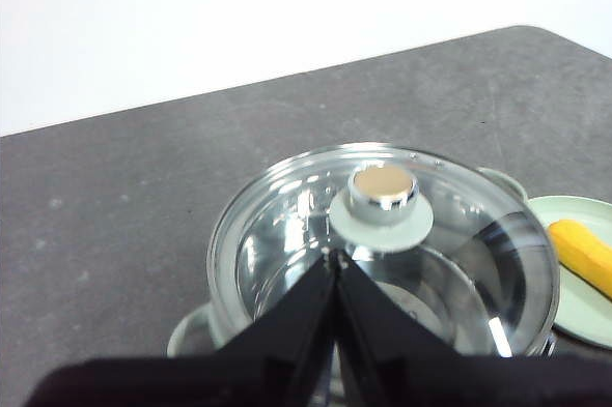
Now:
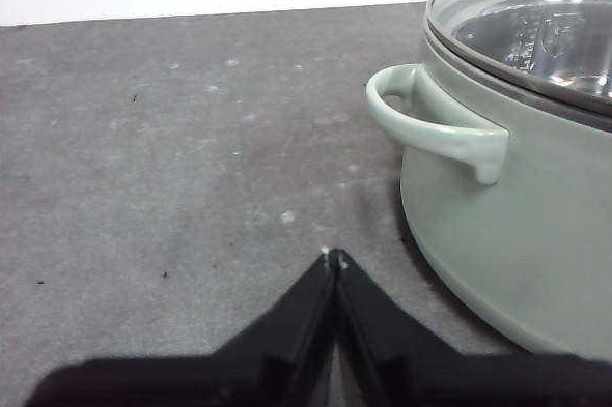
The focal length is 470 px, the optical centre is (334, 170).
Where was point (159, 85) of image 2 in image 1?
out of view
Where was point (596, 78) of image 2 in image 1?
hidden
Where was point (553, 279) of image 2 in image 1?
out of view
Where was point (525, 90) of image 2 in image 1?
hidden
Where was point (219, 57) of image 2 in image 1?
[41, 198]
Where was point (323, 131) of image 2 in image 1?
[155, 280]
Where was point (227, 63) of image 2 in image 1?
[51, 205]
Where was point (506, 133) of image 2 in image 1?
hidden
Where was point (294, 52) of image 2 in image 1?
[118, 177]
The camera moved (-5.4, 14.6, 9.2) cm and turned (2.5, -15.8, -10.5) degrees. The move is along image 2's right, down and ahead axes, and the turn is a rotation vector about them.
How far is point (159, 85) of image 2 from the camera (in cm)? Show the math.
In image 1: out of view, so can't triangulate
Depth: about 50.3 cm
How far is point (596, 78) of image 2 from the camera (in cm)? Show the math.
In image 1: hidden, so can't triangulate
Depth: about 33.4 cm
